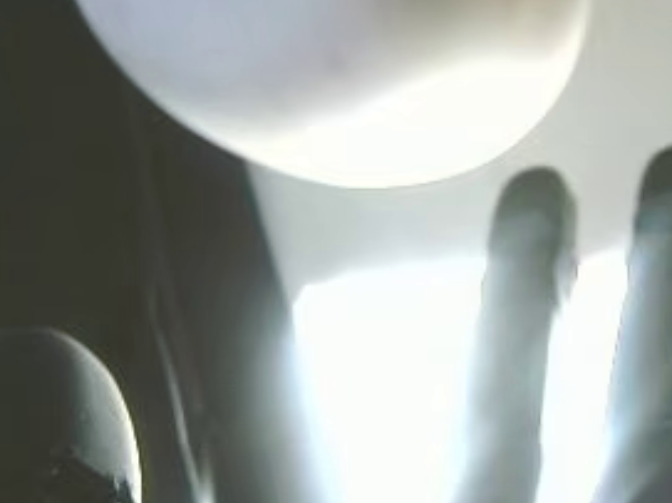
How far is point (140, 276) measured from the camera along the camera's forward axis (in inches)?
35.05

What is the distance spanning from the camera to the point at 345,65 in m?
0.224

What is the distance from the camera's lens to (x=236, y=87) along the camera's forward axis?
23.2cm

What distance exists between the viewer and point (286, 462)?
0.873 m

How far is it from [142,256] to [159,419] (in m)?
0.170

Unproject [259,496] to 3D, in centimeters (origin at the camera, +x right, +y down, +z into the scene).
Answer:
(-8.5, 27.3, 89.8)

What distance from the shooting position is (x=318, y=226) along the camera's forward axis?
0.752m

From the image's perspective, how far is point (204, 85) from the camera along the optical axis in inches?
9.27

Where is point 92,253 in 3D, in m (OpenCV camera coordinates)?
(-0.241, 0.005, 0.892)

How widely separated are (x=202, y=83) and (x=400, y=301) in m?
0.504

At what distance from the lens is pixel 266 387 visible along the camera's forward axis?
0.854 m

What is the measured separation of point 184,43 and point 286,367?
2.045 feet

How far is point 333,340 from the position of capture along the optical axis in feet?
2.572

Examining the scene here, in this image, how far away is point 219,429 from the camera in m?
0.904

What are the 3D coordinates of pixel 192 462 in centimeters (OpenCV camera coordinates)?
(-14.9, 22.4, 87.6)
